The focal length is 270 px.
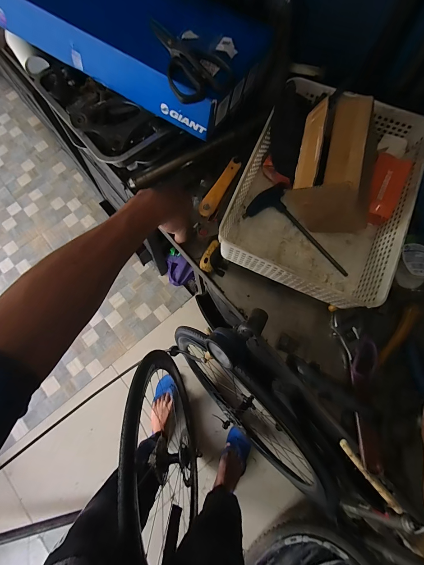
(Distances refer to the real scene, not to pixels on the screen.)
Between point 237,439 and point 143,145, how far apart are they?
45.47 inches

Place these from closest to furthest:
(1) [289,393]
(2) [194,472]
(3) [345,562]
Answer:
(1) [289,393]
(3) [345,562]
(2) [194,472]

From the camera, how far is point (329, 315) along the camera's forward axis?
18.20 inches

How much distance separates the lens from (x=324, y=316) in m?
0.46

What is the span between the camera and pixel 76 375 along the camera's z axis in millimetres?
1251

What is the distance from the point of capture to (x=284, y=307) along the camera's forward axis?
471 millimetres

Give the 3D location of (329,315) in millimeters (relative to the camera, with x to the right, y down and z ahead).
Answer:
(200, 56, 463)

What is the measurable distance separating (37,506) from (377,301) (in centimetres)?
158.4

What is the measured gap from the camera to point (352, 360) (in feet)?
1.41

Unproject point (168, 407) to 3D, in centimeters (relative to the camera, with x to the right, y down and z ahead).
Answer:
(-19.0, 53.8, 116.9)

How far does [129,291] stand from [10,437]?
78.2cm

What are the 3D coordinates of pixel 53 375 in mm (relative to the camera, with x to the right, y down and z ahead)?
(-727, 425, 1241)

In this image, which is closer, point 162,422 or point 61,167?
point 162,422

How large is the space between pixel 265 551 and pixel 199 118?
4.607ft

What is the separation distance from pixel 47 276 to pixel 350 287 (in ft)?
1.41

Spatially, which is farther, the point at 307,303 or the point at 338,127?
the point at 307,303

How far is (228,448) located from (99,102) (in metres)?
1.23

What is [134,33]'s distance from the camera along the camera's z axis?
1.548 feet

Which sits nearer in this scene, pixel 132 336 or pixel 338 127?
pixel 338 127

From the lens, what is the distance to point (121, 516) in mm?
541

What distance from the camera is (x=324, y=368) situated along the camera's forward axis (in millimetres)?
440

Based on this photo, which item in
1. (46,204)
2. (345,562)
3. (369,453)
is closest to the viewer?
(369,453)

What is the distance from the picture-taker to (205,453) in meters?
1.15
